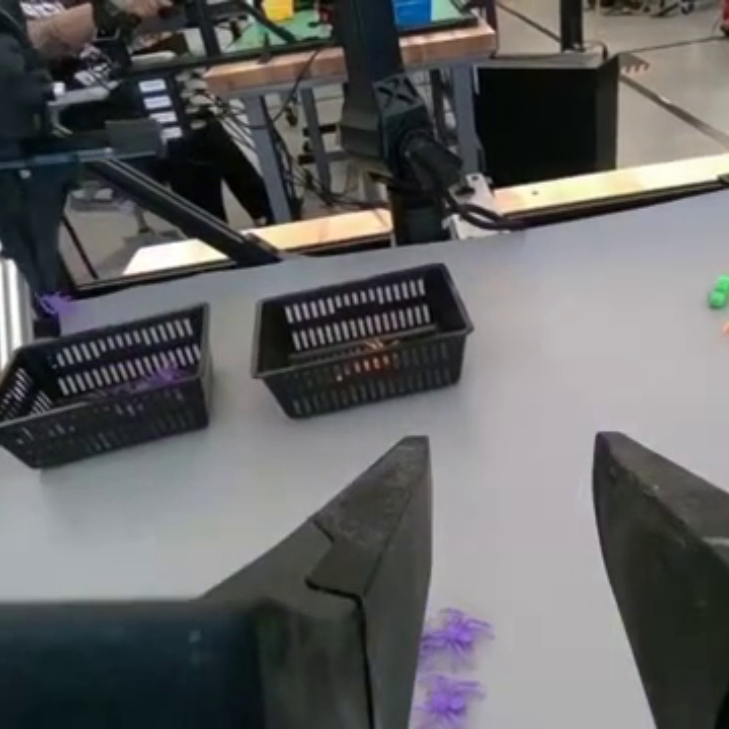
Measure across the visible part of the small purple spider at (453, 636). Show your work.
Real size ~ 3.0 cm
Opposite edges: (428, 663), (472, 618)
Apparent size = sqrt((472 - 428)**2 + (663 - 618)**2) = 63 px
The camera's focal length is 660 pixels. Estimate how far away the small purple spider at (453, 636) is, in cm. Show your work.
Distance = focal length * real size / apparent size = 660 * 3.0 / 63 = 31.4 cm
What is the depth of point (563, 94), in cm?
236.1
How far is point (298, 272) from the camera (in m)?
0.636
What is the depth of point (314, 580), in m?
0.061
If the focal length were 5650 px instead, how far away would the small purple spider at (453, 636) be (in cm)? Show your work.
Distance = focal length * real size / apparent size = 5650 * 3.0 / 63 = 269.0 cm
